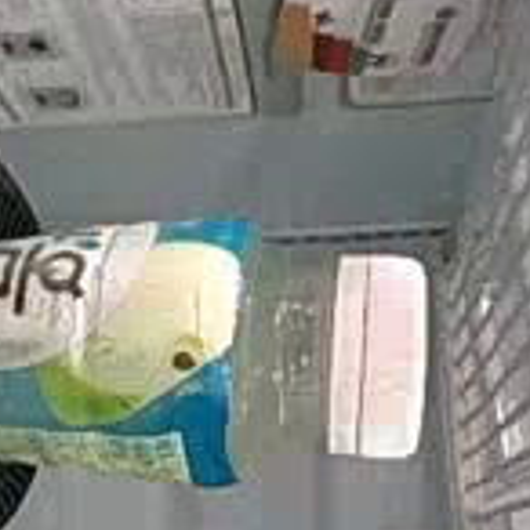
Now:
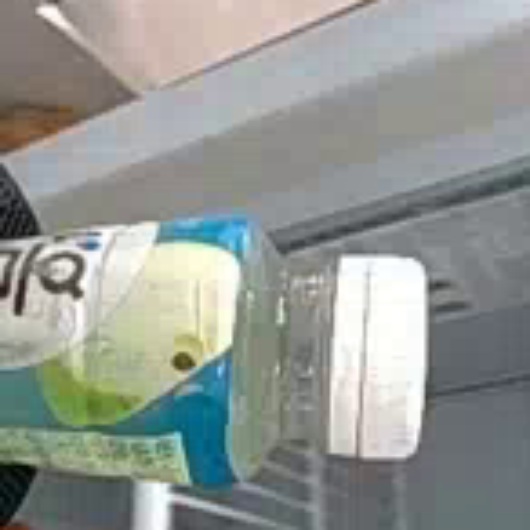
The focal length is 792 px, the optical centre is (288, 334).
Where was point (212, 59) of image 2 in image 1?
out of view
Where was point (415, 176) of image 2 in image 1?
out of view
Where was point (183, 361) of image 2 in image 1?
moved
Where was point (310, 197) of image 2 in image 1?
out of view
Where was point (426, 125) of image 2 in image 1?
out of view
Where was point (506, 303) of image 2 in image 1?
[145, 110]
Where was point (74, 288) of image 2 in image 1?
moved
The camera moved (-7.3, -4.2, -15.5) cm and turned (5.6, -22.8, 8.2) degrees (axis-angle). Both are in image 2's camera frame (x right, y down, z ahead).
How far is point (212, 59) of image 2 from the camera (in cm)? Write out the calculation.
Same point in image 1: out of view, so can't triangulate
Depth: about 168.0 cm
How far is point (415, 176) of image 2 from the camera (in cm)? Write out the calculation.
Same point in image 1: out of view, so can't triangulate
Depth: about 36.5 cm
